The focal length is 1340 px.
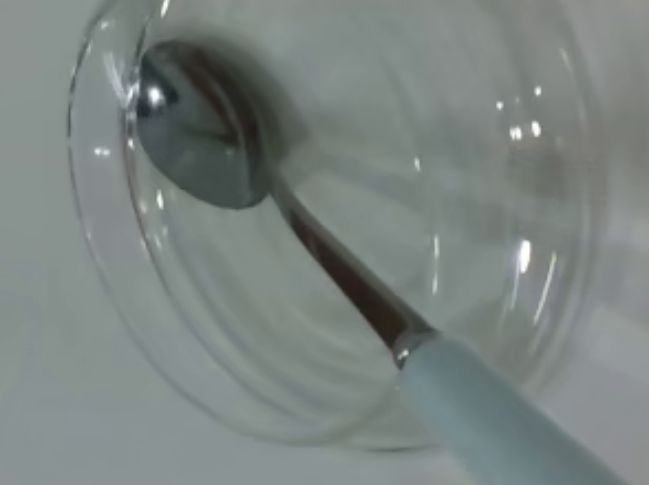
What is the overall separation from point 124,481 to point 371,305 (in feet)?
0.300

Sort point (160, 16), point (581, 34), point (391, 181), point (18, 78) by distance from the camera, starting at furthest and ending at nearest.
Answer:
point (18, 78) → point (160, 16) → point (391, 181) → point (581, 34)

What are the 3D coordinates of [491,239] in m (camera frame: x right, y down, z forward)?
(0.023, 0.000, 0.189)

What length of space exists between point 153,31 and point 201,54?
0.046 feet

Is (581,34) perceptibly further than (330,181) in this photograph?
No

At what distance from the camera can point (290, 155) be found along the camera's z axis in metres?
0.208

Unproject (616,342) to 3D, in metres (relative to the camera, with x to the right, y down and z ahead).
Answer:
(0.038, 0.013, 0.182)

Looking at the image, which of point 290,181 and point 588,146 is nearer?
point 588,146

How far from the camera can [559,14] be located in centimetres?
17.4

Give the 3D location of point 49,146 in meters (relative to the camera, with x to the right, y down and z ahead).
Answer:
(-0.052, -0.019, 0.254)

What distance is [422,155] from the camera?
0.192 meters

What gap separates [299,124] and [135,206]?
0.046m

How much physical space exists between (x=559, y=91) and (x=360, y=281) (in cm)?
4.2

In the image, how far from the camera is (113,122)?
236mm

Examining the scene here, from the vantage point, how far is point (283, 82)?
205 mm

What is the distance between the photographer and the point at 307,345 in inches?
8.54

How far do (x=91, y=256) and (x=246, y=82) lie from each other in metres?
0.062

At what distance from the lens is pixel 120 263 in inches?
9.77

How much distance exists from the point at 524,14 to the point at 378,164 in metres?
0.032

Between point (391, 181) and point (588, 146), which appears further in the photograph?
point (391, 181)

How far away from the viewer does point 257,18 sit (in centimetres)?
20.6

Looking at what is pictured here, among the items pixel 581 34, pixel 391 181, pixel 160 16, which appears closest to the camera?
pixel 581 34

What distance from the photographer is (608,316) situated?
18.2cm
